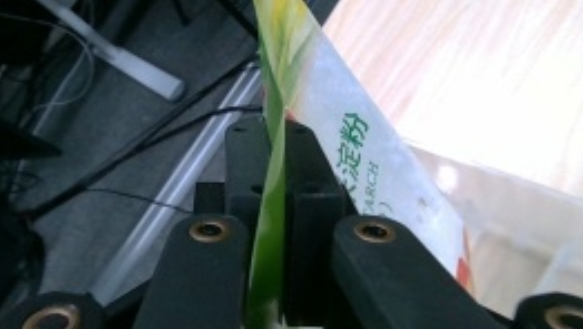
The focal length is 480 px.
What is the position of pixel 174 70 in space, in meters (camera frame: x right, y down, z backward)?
(-0.355, -0.287, -1.430)

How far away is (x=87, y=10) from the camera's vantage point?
1653mm

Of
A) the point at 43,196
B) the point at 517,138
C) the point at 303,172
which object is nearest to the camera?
the point at 303,172

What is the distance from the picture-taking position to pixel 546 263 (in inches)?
12.60

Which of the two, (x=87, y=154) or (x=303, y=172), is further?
(x=87, y=154)

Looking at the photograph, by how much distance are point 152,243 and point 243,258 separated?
122.6 centimetres

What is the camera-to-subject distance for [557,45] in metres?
0.37

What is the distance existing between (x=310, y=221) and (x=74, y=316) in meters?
0.04

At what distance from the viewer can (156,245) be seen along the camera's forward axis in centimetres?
122.2

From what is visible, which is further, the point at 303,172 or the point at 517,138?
the point at 517,138

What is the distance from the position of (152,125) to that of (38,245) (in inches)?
20.39

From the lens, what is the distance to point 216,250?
7.2 centimetres

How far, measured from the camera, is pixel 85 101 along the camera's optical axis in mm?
1578

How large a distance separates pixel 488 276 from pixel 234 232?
0.963 feet

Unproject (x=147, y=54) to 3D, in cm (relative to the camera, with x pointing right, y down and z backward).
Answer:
(-46.5, -35.6, -151.3)

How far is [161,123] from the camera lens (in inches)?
54.26

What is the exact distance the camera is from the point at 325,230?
0.09 metres
